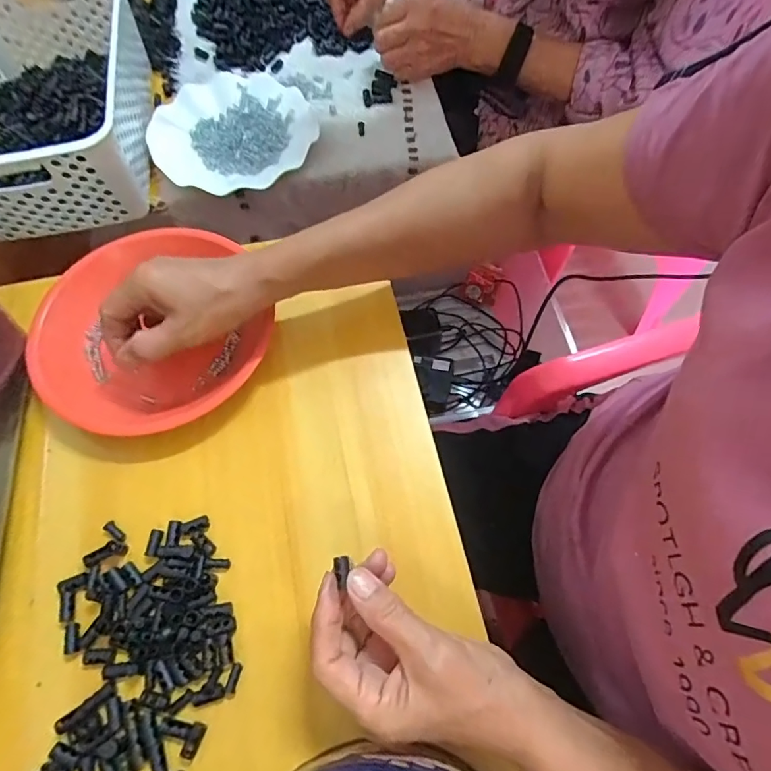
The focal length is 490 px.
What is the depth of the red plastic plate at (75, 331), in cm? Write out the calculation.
Edge pixels: (28, 333), (272, 331)
Real span ≈ 20.3 cm
Apparent span = √((272 − 28)² + (333 − 331)²) = 244 px
Distance from the camera = focal length × real span ÷ apparent span = 490 × 20.3 ÷ 244 = 40.8 cm
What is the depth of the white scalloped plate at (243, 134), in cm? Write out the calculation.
Edge pixels: (145, 134), (319, 134)
Real span ≈ 20.4 cm
Apparent span = 319 − 145 = 174 px
Distance from the camera = focal length × real span ÷ apparent span = 490 × 20.4 ÷ 174 = 57.4 cm
